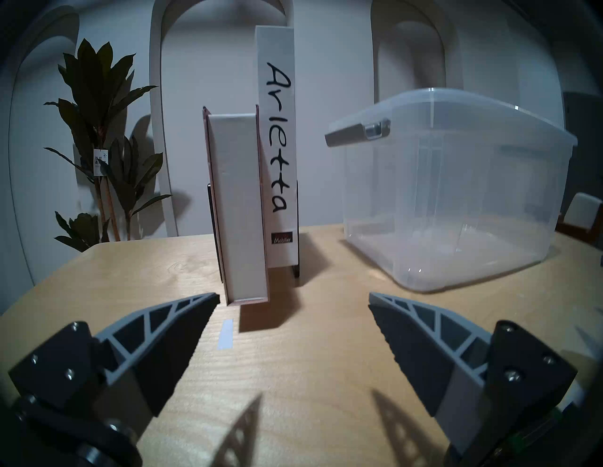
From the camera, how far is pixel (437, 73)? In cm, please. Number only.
157.8
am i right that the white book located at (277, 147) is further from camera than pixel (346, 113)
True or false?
false
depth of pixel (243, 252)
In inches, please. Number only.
7.9
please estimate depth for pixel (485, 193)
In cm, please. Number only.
24.5
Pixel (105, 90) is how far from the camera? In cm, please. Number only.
82.5
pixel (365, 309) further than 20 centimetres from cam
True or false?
true
